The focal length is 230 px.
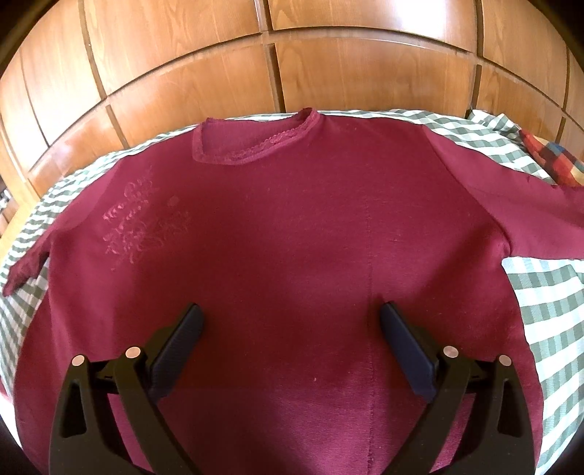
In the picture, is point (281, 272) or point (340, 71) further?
point (340, 71)

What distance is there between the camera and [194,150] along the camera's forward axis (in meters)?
0.21

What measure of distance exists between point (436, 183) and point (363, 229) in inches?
3.02

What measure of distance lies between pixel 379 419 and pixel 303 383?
0.121 feet

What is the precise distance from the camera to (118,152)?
1.139 feet

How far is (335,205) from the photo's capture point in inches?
5.35

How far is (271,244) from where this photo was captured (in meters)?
0.13

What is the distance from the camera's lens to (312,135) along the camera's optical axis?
190mm

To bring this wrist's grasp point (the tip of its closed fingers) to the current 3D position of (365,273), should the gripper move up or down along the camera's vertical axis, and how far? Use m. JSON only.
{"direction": "up", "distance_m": 0.021}

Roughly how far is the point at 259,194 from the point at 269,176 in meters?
0.02

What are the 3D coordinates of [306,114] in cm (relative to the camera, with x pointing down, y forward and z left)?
(-13.9, 21.3, -1.5)

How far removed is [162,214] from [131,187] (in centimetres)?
9.0

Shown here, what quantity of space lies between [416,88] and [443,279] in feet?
1.19

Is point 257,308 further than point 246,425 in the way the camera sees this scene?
Yes

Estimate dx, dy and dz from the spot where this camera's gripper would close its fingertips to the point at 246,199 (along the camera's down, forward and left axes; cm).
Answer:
(-6.7, 2.2, 3.2)

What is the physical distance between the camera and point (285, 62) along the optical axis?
27.3 cm

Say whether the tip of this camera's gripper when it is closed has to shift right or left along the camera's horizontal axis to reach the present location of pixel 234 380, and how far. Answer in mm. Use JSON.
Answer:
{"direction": "left", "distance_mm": 26}

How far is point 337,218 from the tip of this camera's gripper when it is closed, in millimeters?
58

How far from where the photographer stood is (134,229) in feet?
0.51

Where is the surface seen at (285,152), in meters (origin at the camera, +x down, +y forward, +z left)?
(-0.077, 0.179, 0.005)

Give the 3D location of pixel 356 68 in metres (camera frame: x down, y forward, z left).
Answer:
(-0.283, 0.269, -0.103)

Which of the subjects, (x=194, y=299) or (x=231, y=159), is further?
(x=231, y=159)

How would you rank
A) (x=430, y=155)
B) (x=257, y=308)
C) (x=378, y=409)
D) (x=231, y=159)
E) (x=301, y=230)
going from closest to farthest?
(x=378, y=409), (x=257, y=308), (x=301, y=230), (x=430, y=155), (x=231, y=159)

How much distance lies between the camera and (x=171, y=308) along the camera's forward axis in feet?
0.36

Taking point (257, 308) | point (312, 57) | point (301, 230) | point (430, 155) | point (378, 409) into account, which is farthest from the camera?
point (312, 57)

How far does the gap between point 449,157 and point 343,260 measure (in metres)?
0.14

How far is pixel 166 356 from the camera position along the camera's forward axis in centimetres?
6.6
